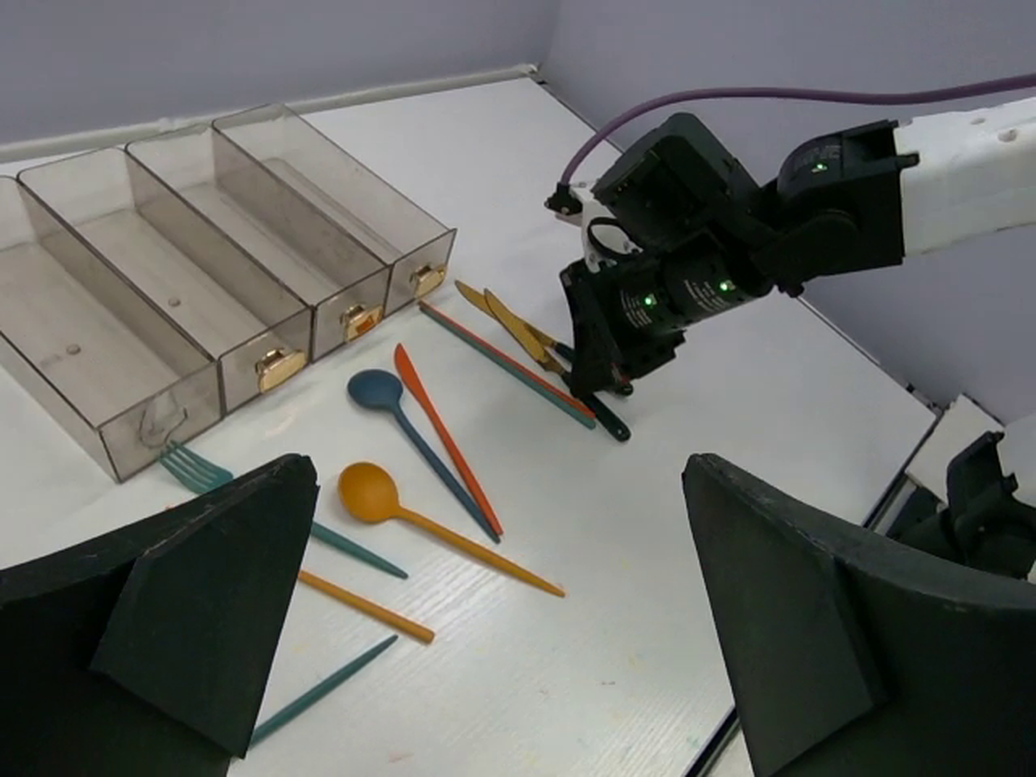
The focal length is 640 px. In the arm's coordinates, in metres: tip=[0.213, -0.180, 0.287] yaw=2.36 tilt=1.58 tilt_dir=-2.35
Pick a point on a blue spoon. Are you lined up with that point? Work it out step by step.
Blue spoon: at (376, 389)
Where the gripper would land, going straight down: (373, 728)
Offset right in the image ~ -0.033 m
Offset up in the image ~ 0.235 m
Image right, in the arm's axes = (cos(yaw), sin(yaw)) = (cos(2.36), sin(2.36)) = (-0.710, 0.704)
Image up, in the arm's axes = (-sin(yaw), cos(yaw)) = (-0.704, -0.710)
Move = offset right * image right + offset up * image up = -0.033 * (-0.710, 0.704) + 0.235 * (-0.704, -0.710) = (-0.142, -0.190) m
New position = tip + move = (0.213, -0.180) + (-0.142, -0.190) = (0.071, -0.370) m
Distance to move = sqrt((-0.142)**2 + (-0.190)**2) = 0.237 m
Lined up (within 0.02 m)? 0.237 >= 0.02, so no
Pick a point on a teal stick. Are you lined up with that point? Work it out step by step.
Teal stick: at (321, 688)
Where the gripper would land, going straight down: (373, 728)
Offset right in the image ~ -0.032 m
Offset up in the image ~ 0.019 m
Image right, in the arm's axes = (cos(yaw), sin(yaw)) = (cos(2.36), sin(2.36)) = (-0.710, 0.704)
Image up, in the arm's axes = (-sin(yaw), cos(yaw)) = (-0.704, -0.710)
Move = offset right * image right + offset up * image up = -0.032 * (-0.710, 0.704) + 0.019 * (-0.704, -0.710) = (0.009, -0.036) m
New position = tip + move = (0.213, -0.180) + (0.009, -0.036) = (0.222, -0.216) m
Distance to move = sqrt(0.009**2 + (-0.036)**2) = 0.037 m
Lined up (within 0.02 m)? 0.037 >= 0.02, so no
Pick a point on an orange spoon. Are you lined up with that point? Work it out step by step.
Orange spoon: at (368, 494)
Where the gripper would land, going straight down: (373, 728)
Offset right in the image ~ -0.026 m
Offset up in the image ~ 0.142 m
Image right, in the arm's axes = (cos(yaw), sin(yaw)) = (cos(2.36), sin(2.36)) = (-0.710, 0.704)
Image up, in the arm's axes = (-sin(yaw), cos(yaw)) = (-0.704, -0.710)
Move = offset right * image right + offset up * image up = -0.026 * (-0.710, 0.704) + 0.142 * (-0.704, -0.710) = (-0.082, -0.119) m
New position = tip + move = (0.213, -0.180) + (-0.082, -0.119) = (0.131, -0.299) m
Distance to move = sqrt((-0.082)**2 + (-0.119)**2) = 0.145 m
Lined up (within 0.02 m)? 0.145 >= 0.02, so no
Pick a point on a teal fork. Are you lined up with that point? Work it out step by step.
Teal fork: at (199, 476)
Where the gripper would land, going straight down: (373, 728)
Offset right in the image ~ -0.135 m
Offset up in the image ~ 0.140 m
Image right, in the arm's axes = (cos(yaw), sin(yaw)) = (cos(2.36), sin(2.36)) = (-0.710, 0.704)
Image up, in the arm's axes = (-sin(yaw), cos(yaw)) = (-0.704, -0.710)
Move = offset right * image right + offset up * image up = -0.135 * (-0.710, 0.704) + 0.140 * (-0.704, -0.710) = (-0.003, -0.194) m
New position = tip + move = (0.213, -0.180) + (-0.003, -0.194) = (0.210, -0.374) m
Distance to move = sqrt((-0.003)**2 + (-0.194)**2) = 0.194 m
Lined up (within 0.02 m)? 0.194 >= 0.02, so no
